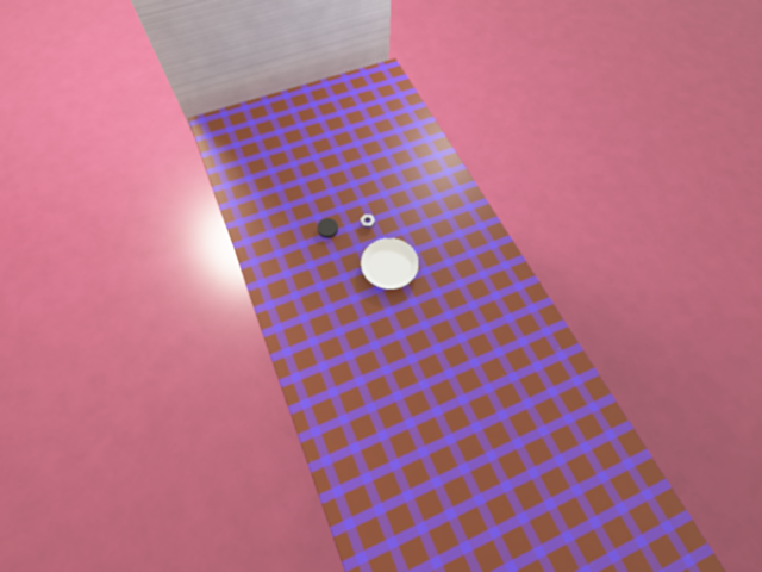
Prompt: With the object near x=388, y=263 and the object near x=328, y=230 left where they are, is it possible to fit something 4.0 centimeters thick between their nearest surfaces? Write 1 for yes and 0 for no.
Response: 1

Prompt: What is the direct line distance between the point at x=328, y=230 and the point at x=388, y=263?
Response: 14.7 centimeters

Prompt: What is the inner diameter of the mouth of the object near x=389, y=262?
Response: 11.2 centimeters

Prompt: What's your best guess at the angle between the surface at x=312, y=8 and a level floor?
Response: 90 degrees

